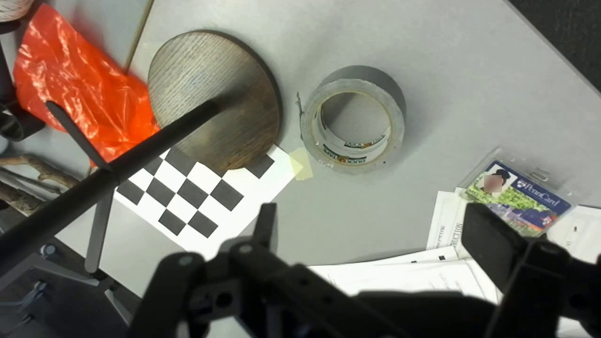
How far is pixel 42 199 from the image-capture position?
1.971 feet

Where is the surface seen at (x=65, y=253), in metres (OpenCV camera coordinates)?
(-1.484, 0.528, 2.169)

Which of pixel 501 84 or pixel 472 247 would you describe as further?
pixel 501 84

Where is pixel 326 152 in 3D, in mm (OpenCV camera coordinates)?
(26, -18, 359)

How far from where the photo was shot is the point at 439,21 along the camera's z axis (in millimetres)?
307

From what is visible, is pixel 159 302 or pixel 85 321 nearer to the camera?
pixel 159 302

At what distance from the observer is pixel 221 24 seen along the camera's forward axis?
14.47 inches

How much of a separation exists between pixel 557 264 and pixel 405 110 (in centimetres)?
25.8

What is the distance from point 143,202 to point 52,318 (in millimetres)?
2542

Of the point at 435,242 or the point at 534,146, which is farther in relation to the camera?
the point at 435,242

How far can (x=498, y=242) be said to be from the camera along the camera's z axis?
130 mm

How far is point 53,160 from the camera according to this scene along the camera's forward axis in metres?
0.55

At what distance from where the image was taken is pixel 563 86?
0.30m

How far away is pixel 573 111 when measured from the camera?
12.32 inches

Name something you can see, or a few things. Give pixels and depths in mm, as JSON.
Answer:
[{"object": "ID card", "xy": [521, 197], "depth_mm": 354}, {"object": "checkered sheet", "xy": [188, 192], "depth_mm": 513}]

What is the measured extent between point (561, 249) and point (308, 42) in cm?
29.3

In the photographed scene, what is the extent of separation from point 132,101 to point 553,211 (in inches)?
19.57

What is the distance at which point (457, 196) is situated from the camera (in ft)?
1.28
